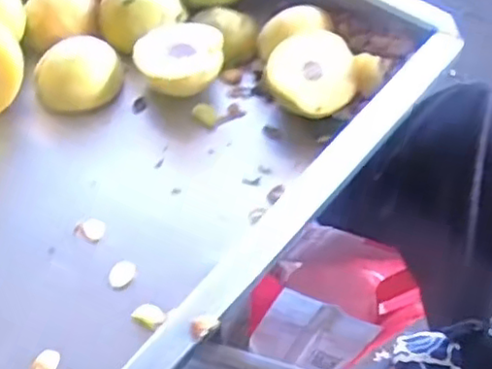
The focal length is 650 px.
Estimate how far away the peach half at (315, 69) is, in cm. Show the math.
Edge pixels: (262, 77), (354, 76)
Real size ≈ 6.8 cm
Size in pixels = √((354 − 262)² + (77 − 76)²) = 92 px
Depth = focal length × real size / size in pixels = 650 × 6.8 / 92 = 48.0 cm
